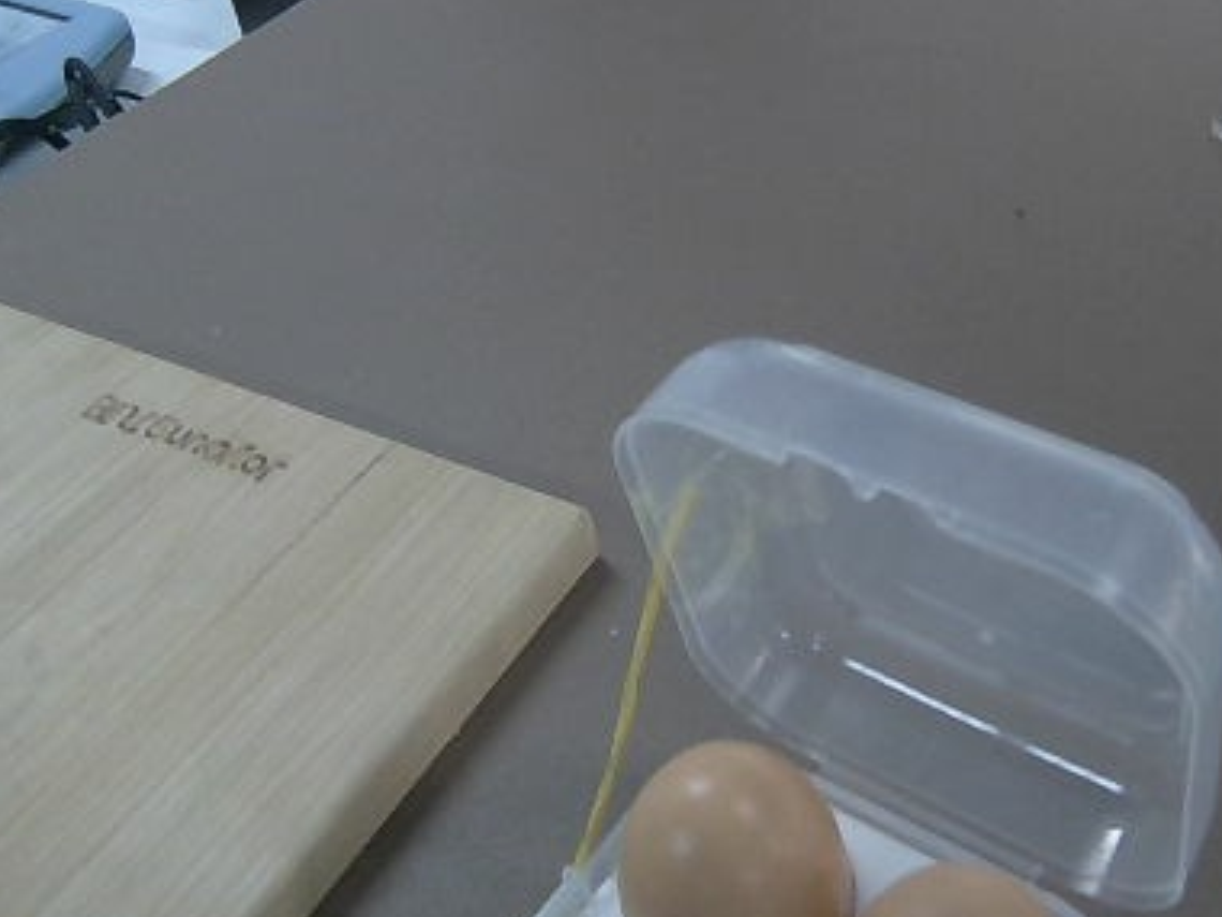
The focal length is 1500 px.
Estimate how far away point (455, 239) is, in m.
0.506
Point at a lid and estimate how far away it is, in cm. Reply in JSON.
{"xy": [959, 603], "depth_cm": 27.2}
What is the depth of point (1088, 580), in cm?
19.5
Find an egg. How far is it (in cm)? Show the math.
Pixel: (738, 889)
Opposite edges: (621, 915), (840, 842)
Apparent size = sqrt((840 - 621)^2 + (915 - 842)^2) = 231 px
Real size ≈ 4.1 cm
Depth = focal length * real size / apparent size = 1500 * 4.1 / 231 = 26.6 cm
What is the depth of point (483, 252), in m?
0.500
